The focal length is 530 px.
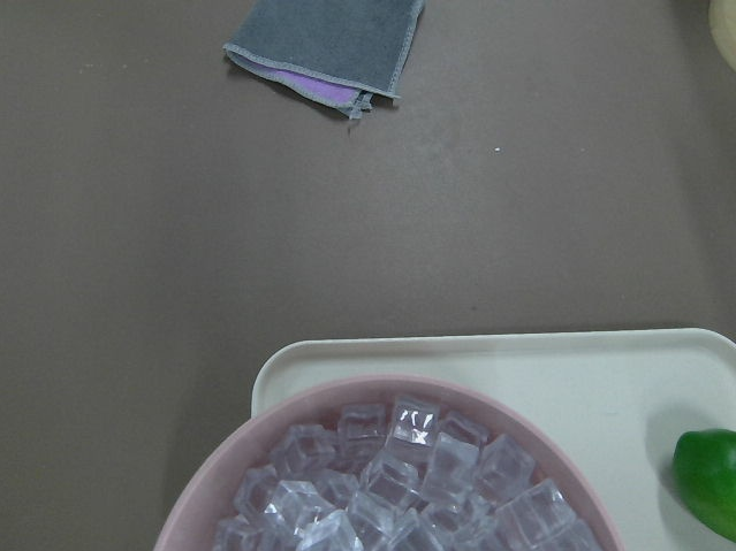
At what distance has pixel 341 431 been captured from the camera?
0.263m

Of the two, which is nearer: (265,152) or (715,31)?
(265,152)

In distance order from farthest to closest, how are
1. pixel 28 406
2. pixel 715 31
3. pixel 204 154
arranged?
pixel 715 31
pixel 204 154
pixel 28 406

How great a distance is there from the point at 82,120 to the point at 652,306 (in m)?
0.426

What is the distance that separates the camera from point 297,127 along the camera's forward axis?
396mm

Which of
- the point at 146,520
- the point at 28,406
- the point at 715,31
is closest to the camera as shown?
the point at 146,520

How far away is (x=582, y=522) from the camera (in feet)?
0.746

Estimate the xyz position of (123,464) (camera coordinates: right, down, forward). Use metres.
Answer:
(-0.147, 0.114, 0.322)

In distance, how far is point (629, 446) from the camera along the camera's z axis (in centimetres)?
32.3

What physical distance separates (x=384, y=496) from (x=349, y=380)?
60 mm

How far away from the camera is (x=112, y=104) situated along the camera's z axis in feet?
1.317

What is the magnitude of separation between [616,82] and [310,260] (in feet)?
0.895

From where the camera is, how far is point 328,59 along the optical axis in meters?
0.405

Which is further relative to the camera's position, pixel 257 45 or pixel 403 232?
pixel 257 45

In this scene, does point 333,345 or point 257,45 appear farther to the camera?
point 257,45

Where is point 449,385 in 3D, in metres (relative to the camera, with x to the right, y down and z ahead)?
(0.037, 0.050, 0.243)

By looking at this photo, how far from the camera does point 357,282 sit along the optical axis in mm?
358

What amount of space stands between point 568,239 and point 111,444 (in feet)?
1.065

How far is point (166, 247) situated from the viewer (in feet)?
1.199

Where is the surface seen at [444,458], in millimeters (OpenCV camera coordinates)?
(35, 85, 246)

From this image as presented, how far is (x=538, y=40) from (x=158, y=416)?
391 mm

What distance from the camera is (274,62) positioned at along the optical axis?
0.403 metres

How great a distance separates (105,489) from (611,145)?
1.343 feet
